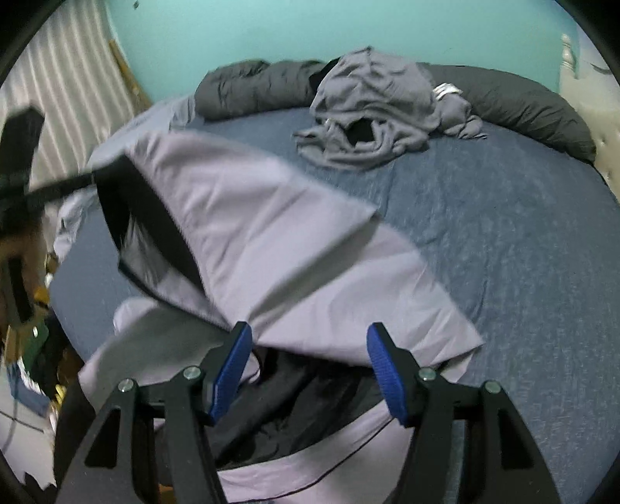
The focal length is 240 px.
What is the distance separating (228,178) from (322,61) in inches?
41.78

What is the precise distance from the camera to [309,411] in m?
0.215

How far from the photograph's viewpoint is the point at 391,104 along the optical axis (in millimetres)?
470

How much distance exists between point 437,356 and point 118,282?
615 millimetres

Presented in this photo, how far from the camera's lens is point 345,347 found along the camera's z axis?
174mm

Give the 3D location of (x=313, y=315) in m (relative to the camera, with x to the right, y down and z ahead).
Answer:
(0.004, 0.039, 0.180)

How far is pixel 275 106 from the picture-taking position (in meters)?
0.787

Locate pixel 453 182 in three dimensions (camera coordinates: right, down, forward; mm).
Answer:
(308, -174, 414)

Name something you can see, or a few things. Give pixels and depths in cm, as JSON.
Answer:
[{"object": "jacket", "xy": [295, 240], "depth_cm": 18.6}]

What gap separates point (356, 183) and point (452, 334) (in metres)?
0.353

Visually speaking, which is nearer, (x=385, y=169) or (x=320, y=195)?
(x=320, y=195)

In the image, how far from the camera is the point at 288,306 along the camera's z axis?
179mm

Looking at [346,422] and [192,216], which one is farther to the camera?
[346,422]

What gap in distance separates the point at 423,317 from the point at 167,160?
26.2 centimetres

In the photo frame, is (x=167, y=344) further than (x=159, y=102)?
No

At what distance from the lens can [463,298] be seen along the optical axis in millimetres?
278

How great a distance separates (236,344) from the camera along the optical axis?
0.300 ft

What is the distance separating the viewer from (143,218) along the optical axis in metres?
0.176
